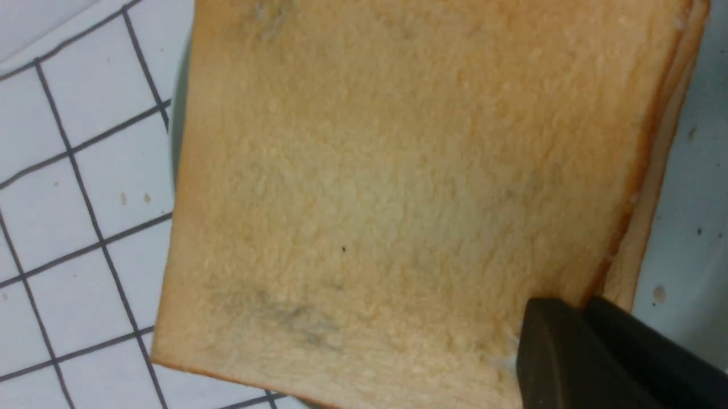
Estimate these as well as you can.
Prompt: How far off is the point at (145, 169) from whoever took this picture? Give it in cm. Digits only.
Response: 20.9

Prompt: Say which is nearer to the lens: the point at (641, 349) or the point at (679, 244).
Response: point at (641, 349)

Prompt: Could you estimate how far the point at (706, 159) is from the camera? Give it in cm. Digits only.
Response: 14.9

Prompt: So how far away from us is the point at (28, 151) in this picture? Give it in cm. Digits only.
Response: 22.5

Prompt: how far away is the point at (15, 270) from the camera in this shot
Give it in cm. Digits only.
Response: 23.3

Prompt: What is the Euclidean distance between the point at (28, 151) and the point at (641, 349)? Give it in cm. Digits only.
Response: 24.3

